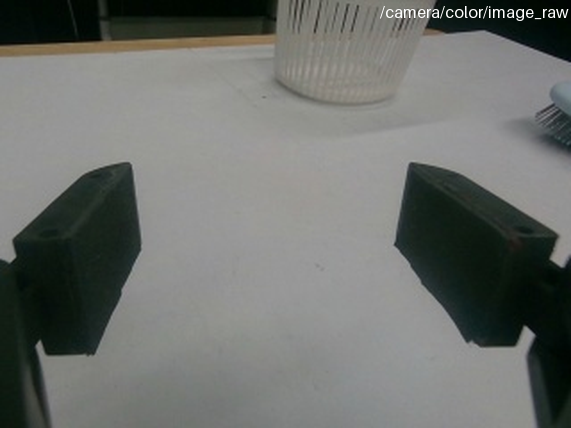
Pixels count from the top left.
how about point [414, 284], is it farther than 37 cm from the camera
No.

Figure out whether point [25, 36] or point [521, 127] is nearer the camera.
Point [521, 127].

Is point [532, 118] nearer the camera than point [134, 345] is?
No.

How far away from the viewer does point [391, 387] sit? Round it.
15 cm.

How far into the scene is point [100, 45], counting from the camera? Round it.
44 cm.

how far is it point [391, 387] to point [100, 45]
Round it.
47 cm.

